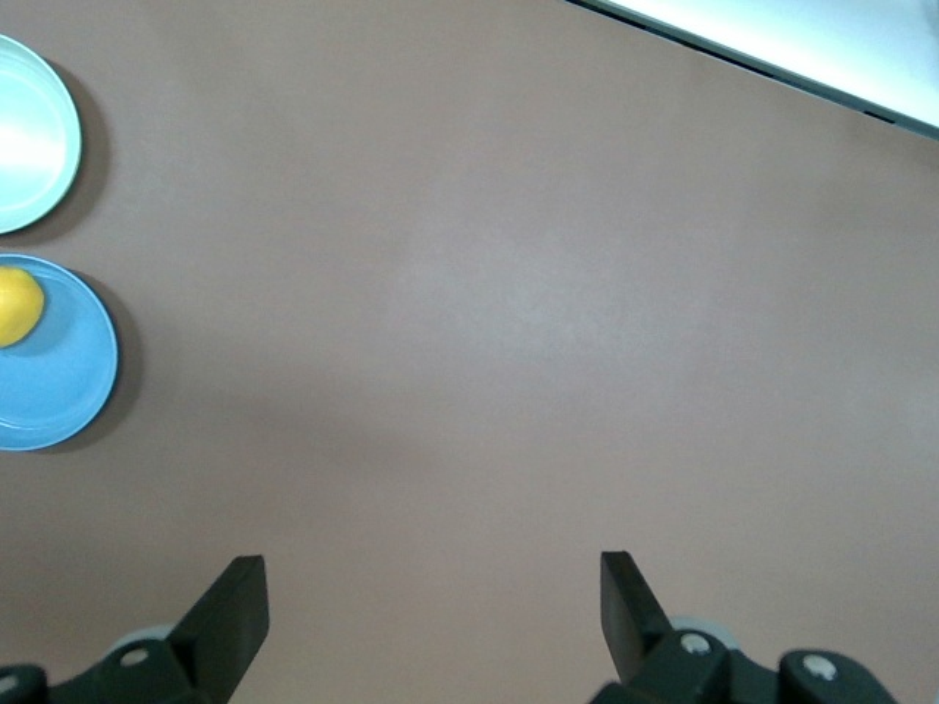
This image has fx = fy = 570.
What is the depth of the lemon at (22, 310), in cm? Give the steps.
Real span ≈ 6.8 cm
Opposite edges: (22, 269), (22, 338)
Span in pixels = 338 - 269 = 69 px
Distance from the camera = focal length * real span / span in pixels = 570 * 6.8 / 69 = 56.2 cm
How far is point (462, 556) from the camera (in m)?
0.630
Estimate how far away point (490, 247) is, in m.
0.620
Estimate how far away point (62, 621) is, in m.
0.605
